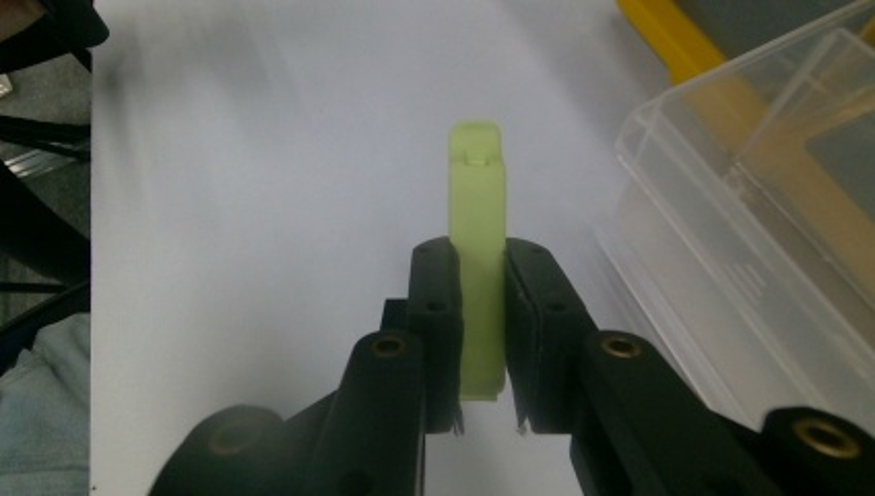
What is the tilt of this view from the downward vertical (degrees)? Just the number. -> 25
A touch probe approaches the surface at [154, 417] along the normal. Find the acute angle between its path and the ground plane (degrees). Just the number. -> 90
